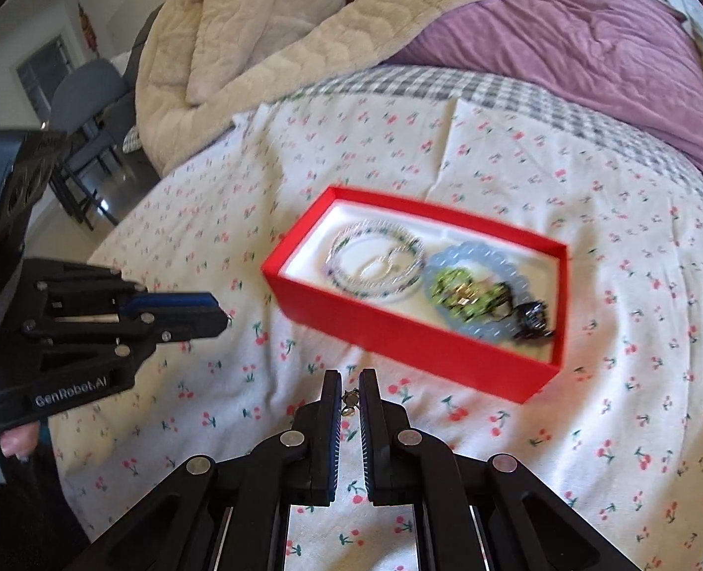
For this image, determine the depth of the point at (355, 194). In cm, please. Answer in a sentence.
The depth of the point at (355, 194) is 22.1 centimeters.

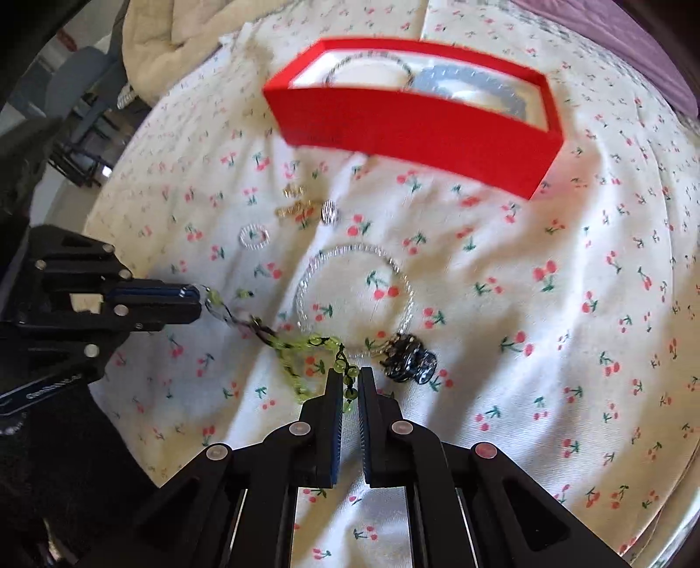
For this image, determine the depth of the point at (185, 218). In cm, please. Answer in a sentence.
The depth of the point at (185, 218) is 17.8 centimeters.

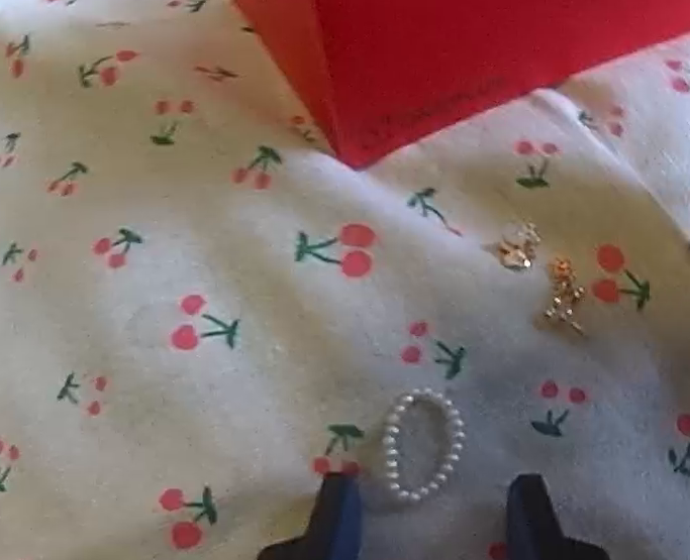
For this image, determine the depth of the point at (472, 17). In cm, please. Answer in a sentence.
The depth of the point at (472, 17) is 12.7 centimeters.

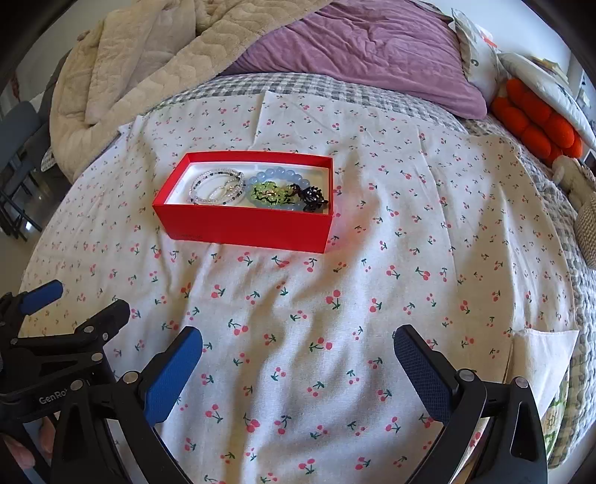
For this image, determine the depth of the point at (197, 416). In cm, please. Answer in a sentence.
The depth of the point at (197, 416) is 14.8 centimeters.

